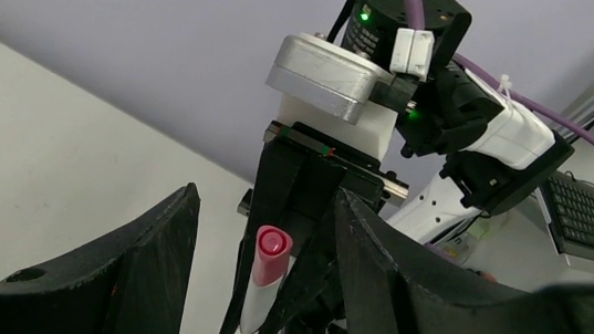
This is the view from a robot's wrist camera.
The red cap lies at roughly 15 cm from the camera.
